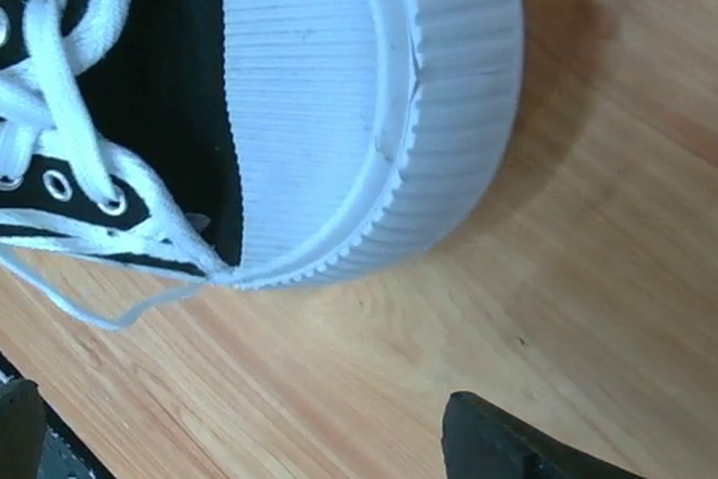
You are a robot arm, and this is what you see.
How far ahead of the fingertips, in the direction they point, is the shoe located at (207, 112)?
Approx. 3.7 centimetres.
